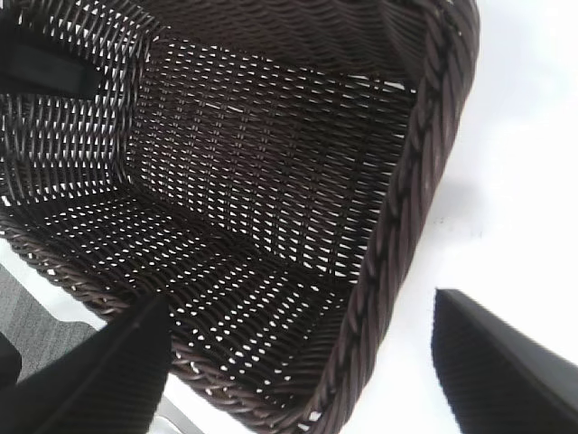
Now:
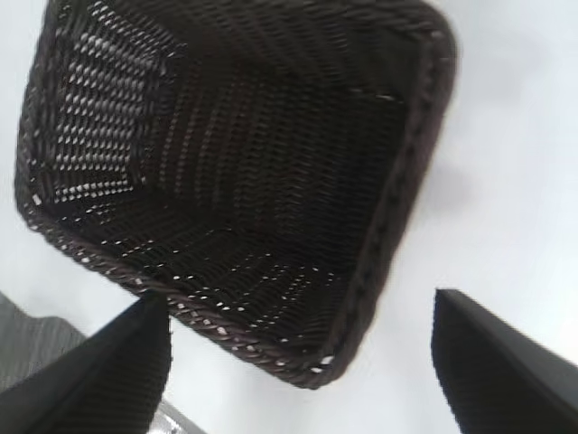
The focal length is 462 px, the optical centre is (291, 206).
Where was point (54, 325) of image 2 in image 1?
[81, 330]
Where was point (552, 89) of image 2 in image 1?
out of view
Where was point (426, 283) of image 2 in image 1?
hidden
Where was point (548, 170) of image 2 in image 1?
out of view
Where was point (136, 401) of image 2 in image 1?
on the gripper
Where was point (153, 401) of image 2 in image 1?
on the gripper
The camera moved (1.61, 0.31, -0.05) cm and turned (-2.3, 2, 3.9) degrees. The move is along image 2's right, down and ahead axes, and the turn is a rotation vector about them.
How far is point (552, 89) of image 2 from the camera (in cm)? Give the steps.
In image 1: out of view, so can't triangulate
Depth ≈ 27.7 cm
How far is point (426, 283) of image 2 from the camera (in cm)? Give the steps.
In image 1: hidden, so can't triangulate
Depth ≈ 30.5 cm
